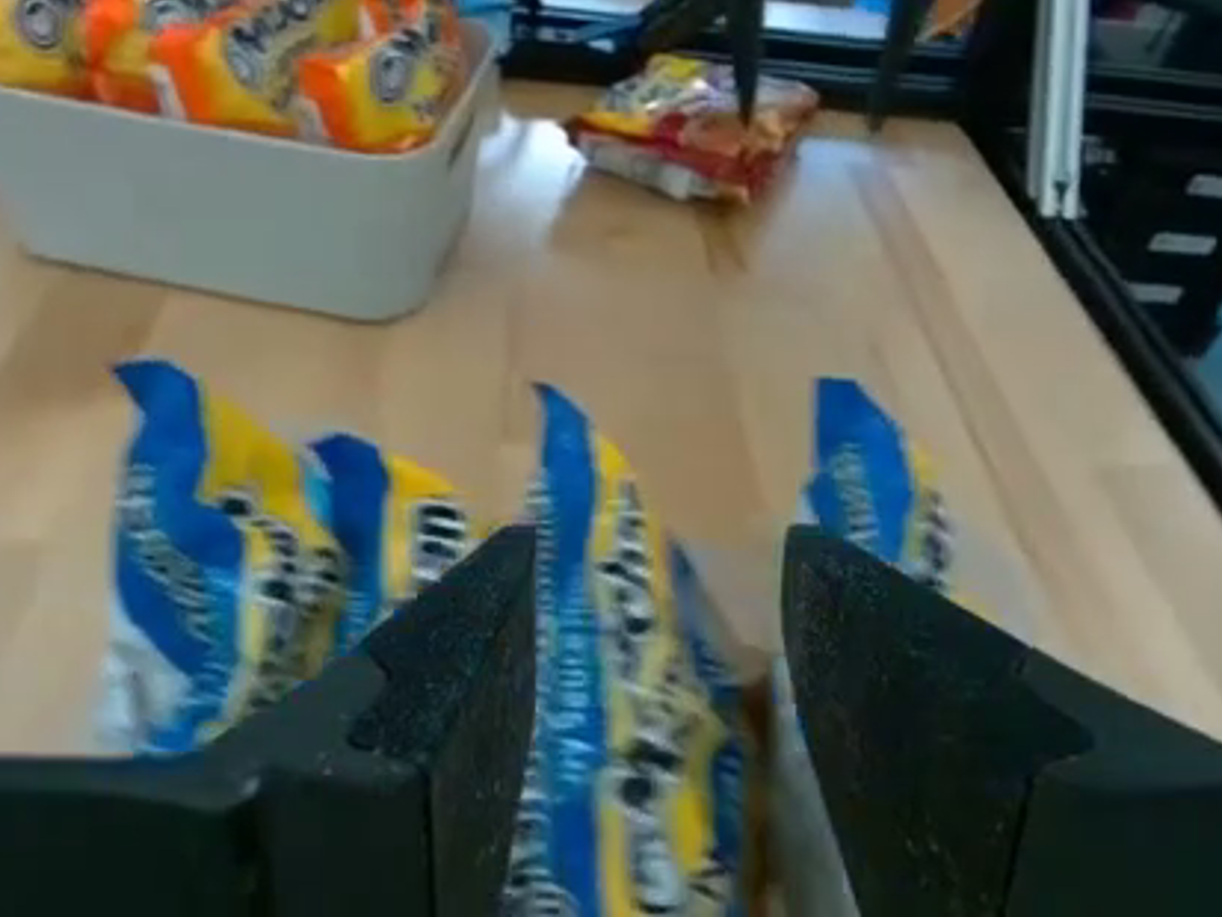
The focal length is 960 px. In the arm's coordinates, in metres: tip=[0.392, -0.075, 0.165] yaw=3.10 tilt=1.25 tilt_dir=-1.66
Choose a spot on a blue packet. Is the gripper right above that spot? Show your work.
Blue packet: at (605, 590)
Going straight down, the gripper lands at: (575, 848)
Offset right in the image ≈ 0.005 m
Offset up in the image ≈ 0.049 m
Image right, in the arm's axes = (cos(yaw), sin(yaw)) = (cos(3.10), sin(3.10)) = (-0.999, 0.042)
Image up, in the arm's axes = (-sin(yaw), cos(yaw)) = (-0.042, -0.999)
Move = offset right · image right + offset up · image up = 0.005 · (-0.999, 0.042) + 0.049 · (-0.042, -0.999) = (-0.007, -0.049) m
Goal = tip + move = (0.392, -0.075) + (-0.007, -0.049) = (0.385, -0.124) m
Distance to move = √((-0.007)² + (-0.049)²) = 0.049 m
Lined up (within 0.02 m)? 0.049 ≥ 0.02, so no
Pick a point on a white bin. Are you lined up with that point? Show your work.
White bin: at (252, 226)
Going straight down, the gripper lands at: (575, 848)
Offset right in the image ≈ -0.118 m
Offset up in the image ≈ 0.251 m
Image right, in the arm's axes = (cos(yaw), sin(yaw)) = (cos(3.10), sin(3.10)) = (-0.999, 0.042)
Image up, in the arm's axes = (-sin(yaw), cos(yaw)) = (-0.042, -0.999)
Move = offset right · image right + offset up · image up = -0.118 · (-0.999, 0.042) + 0.251 · (-0.042, -0.999) = (0.107, -0.256) m
Goal = tip + move = (0.392, -0.075) + (0.107, -0.256) = (0.499, -0.331) m
Distance to move = √(0.107² + (-0.256)²) = 0.277 m
Lined up (within 0.02 m)? 0.277 ≥ 0.02, so no
